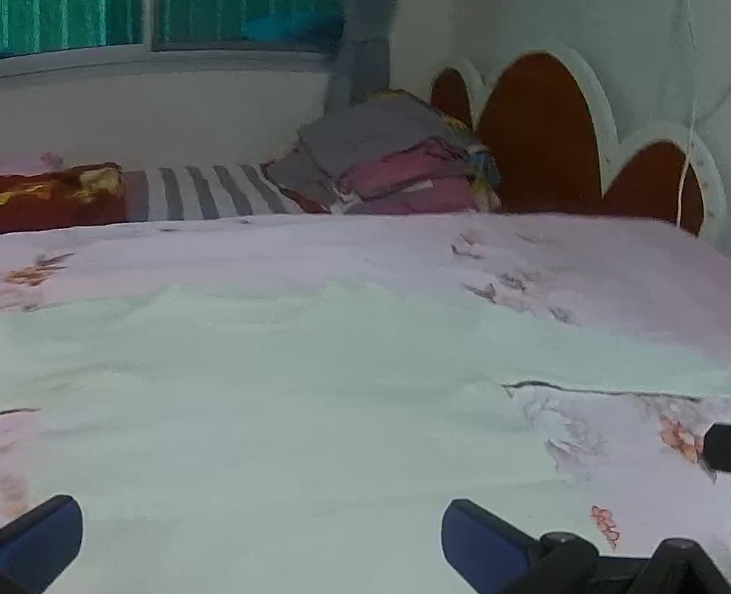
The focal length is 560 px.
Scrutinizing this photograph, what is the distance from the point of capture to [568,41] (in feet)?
5.021

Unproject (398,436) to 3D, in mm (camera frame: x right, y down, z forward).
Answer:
(25, 96, 379)

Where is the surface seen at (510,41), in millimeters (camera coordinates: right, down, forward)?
(545, -915, 1787)

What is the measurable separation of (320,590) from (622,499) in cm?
23.5

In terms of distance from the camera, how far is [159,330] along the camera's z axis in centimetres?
45.1

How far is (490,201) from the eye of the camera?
1743 millimetres

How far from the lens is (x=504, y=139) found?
1773 mm

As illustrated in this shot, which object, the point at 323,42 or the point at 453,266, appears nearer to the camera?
the point at 453,266

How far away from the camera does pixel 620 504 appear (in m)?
0.350

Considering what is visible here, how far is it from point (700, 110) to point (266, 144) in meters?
1.539

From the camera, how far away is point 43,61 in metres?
1.625

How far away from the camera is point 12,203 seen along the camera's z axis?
1.203m

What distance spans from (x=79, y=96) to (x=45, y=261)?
1523 mm

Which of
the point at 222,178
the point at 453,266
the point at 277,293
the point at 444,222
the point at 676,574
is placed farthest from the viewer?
the point at 222,178

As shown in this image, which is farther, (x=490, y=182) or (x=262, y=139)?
(x=262, y=139)

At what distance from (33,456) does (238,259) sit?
0.346 m

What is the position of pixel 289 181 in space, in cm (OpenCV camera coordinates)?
(-24.8, -39.2, 183.2)

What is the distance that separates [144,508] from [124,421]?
0.266 feet

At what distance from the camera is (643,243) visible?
3.024ft

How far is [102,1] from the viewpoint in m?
1.656

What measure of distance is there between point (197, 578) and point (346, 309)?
324 mm

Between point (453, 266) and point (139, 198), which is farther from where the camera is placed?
point (139, 198)

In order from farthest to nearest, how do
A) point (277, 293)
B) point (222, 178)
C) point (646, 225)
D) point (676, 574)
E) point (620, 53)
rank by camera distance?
point (222, 178) > point (620, 53) > point (646, 225) > point (277, 293) > point (676, 574)
